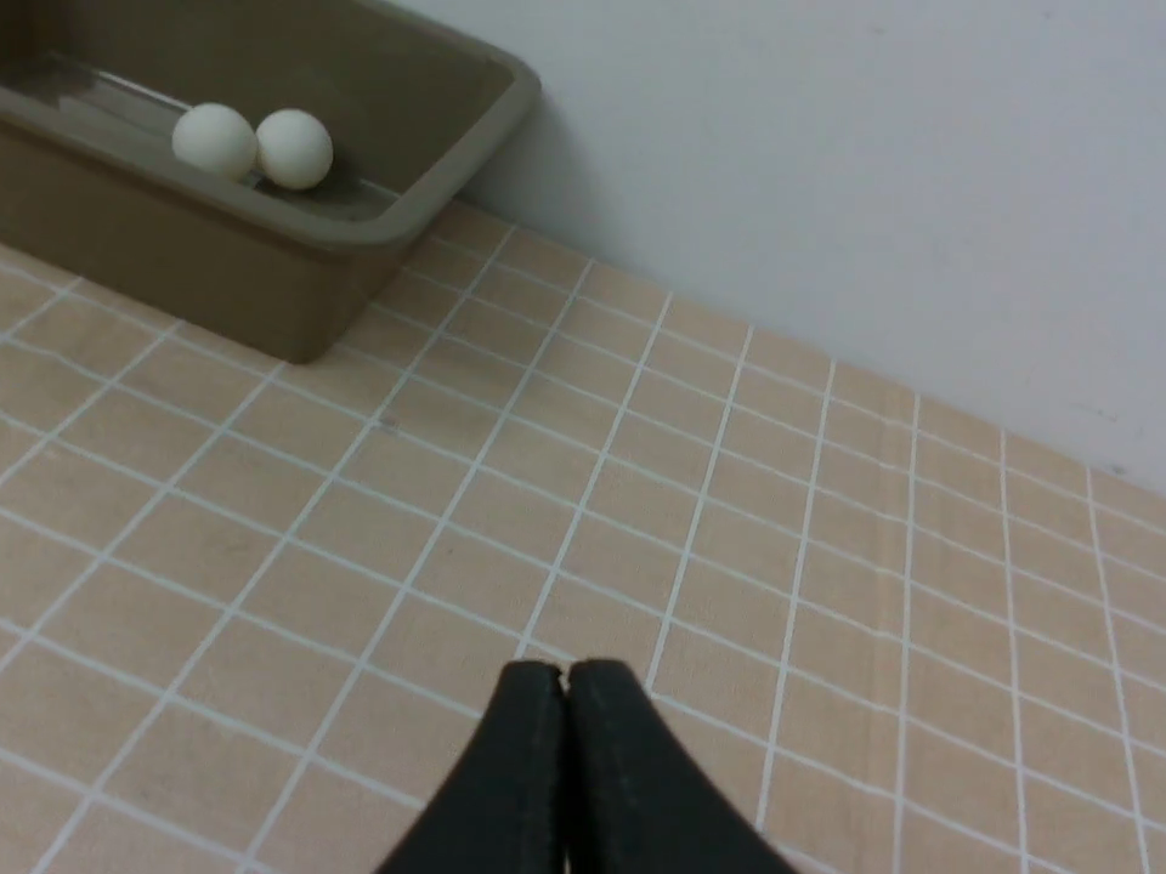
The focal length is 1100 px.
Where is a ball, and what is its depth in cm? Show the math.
Location: (292, 135)
Endpoints: (295, 109), (295, 189)
Apparent span = 189 - 109 = 80 px
Real span ≈ 4.0 cm
Depth = focal length * real span / apparent span = 1100 * 4.0 / 80 = 55.0 cm
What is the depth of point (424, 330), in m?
0.53
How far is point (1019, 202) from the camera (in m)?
0.54
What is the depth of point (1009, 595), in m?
0.51
